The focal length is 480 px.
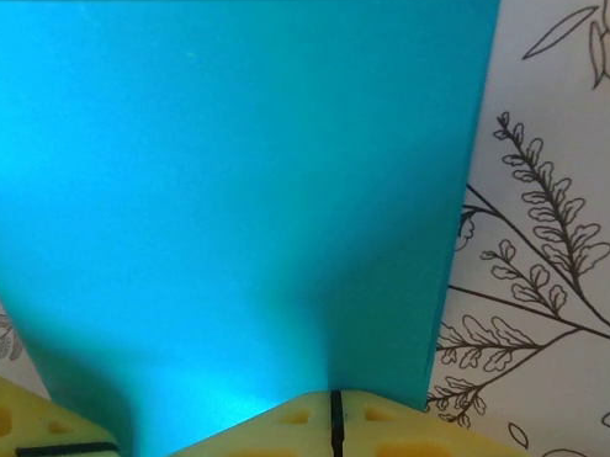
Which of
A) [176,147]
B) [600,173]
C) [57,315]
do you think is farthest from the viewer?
[57,315]

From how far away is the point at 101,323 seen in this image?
10.8 centimetres

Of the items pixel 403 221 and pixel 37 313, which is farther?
pixel 37 313

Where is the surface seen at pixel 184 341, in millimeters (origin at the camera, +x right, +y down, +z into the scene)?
(-25, 23, 100)

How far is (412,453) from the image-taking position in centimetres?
7.0

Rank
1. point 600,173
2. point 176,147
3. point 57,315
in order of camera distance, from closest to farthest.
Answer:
point 600,173
point 176,147
point 57,315

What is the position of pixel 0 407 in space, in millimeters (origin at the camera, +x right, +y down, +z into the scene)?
(-71, 42, 115)

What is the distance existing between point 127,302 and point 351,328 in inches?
1.93

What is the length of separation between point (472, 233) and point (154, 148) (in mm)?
56

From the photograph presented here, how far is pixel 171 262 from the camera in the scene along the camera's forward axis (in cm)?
9.4

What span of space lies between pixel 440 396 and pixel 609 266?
1.39 inches

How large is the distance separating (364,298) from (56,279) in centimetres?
7.1

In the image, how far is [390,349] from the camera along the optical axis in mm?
83

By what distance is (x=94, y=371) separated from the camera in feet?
0.381

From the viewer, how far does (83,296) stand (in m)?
0.107

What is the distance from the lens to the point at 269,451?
0.070 m

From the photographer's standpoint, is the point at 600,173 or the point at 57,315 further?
the point at 57,315

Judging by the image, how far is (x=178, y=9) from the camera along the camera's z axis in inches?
2.97

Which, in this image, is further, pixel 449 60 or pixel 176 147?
pixel 176 147

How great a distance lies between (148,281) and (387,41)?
0.065 m

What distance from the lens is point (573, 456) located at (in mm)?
74

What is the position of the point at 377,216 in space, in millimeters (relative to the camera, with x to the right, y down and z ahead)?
(11, -2, 75)

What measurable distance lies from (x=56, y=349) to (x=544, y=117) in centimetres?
11.6
